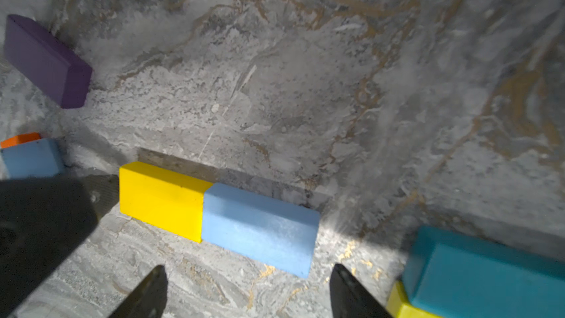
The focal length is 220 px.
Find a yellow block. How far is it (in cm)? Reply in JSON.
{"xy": [161, 195], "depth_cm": 12.7}
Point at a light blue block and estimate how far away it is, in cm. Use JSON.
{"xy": [268, 229], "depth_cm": 10.8}
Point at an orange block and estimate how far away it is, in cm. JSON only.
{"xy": [28, 137], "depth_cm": 17.1}
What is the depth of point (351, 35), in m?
0.097
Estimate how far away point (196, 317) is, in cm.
16.0
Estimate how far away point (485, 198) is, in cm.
9.2
